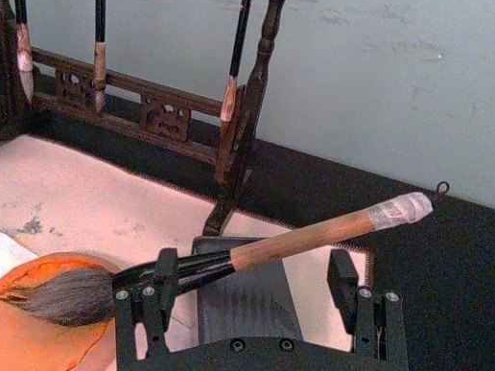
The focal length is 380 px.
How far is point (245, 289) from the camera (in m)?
0.23
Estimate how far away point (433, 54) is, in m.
0.40
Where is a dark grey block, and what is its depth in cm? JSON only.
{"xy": [248, 303], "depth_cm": 22.3}
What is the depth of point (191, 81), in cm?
50.4
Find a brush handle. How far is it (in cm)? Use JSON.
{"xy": [408, 208], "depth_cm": 20.6}
